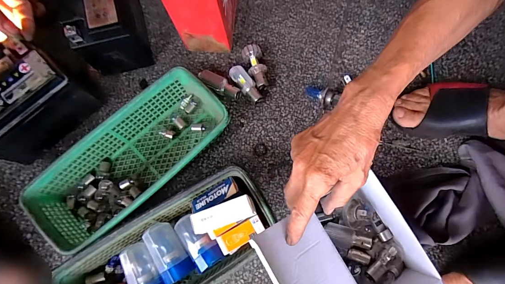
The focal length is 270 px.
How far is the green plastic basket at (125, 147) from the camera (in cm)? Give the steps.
Opposite edges: (40, 232), (212, 91)
Actual size ≈ 33.5 cm
Size in the image = sqrt((212 - 40)^2 + (232 - 91)^2) = 222 px
Distance = focal length * actual size / size in the image = 270 * 33.5 / 222 = 40.7 cm
